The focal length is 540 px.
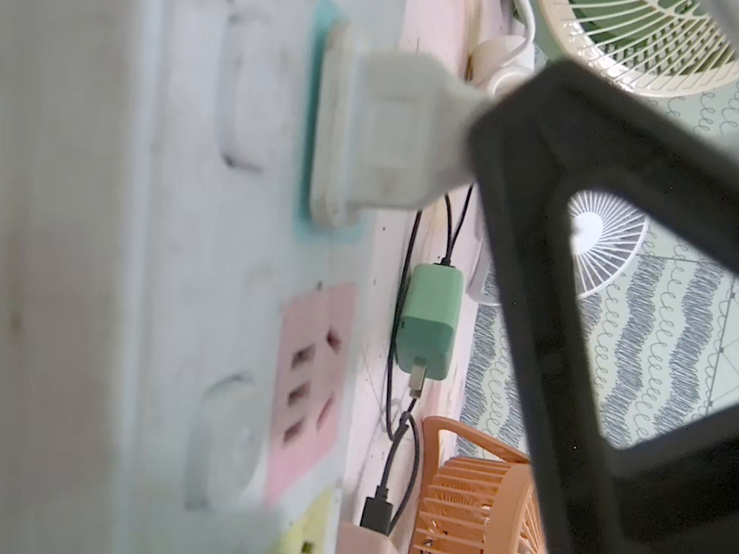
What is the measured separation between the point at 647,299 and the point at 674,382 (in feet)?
0.321

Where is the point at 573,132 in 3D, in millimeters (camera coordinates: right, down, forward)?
(26, -18, 78)

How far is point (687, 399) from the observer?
69.7cm

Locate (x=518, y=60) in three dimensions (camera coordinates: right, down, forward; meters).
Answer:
(0.085, -0.119, 0.342)

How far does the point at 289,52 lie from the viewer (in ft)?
0.224

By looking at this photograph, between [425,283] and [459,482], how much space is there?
164 millimetres

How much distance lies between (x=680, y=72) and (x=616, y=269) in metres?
0.173

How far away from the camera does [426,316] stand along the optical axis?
0.280m

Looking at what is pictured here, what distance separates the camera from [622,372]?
0.719 m

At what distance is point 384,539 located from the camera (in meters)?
0.230

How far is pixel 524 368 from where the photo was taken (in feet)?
0.275

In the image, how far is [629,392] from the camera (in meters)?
0.717

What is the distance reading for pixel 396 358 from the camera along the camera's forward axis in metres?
0.290

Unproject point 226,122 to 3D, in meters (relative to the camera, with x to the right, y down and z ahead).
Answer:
(-0.016, -0.016, 0.059)

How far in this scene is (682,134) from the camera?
7.4cm

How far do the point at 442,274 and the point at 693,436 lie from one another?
7.97 inches
